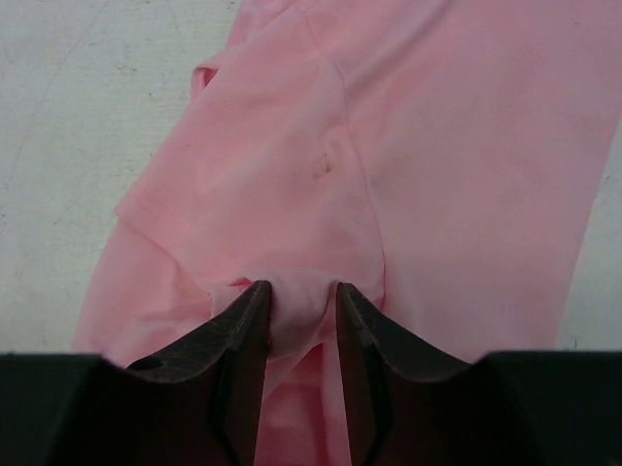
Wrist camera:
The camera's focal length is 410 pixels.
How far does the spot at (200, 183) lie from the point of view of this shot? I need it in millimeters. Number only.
189

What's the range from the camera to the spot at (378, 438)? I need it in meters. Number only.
0.062

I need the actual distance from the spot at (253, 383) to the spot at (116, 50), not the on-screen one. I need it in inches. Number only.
7.8

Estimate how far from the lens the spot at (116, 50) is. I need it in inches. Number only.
8.6

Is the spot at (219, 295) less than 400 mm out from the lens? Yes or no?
Yes.

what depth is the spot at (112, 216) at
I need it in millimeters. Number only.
208

